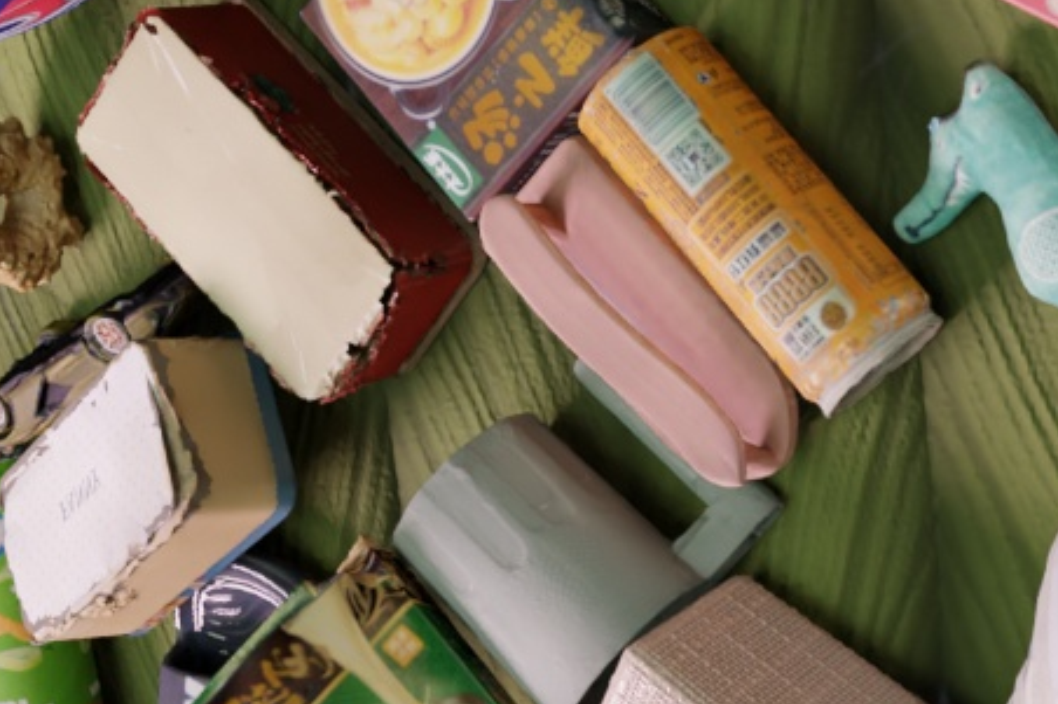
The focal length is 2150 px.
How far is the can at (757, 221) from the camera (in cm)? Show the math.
Opposite edges: (624, 54), (889, 371)
Actual size across the line of sight ≈ 15.1 cm
Apparent size = sqrt((889 - 624)^2 + (371 - 54)^2) = 413 px
Distance = focal length * actual size / apparent size = 2150 * 15.1 / 413 = 78.6 cm
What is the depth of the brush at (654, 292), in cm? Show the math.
Opposite edges: (523, 186), (772, 476)
Actual size across the line of sight ≈ 14.4 cm
Apparent size = sqrt((772 - 523)^2 + (476 - 186)^2) = 382 px
Distance = focal length * actual size / apparent size = 2150 * 14.4 / 382 = 81.0 cm
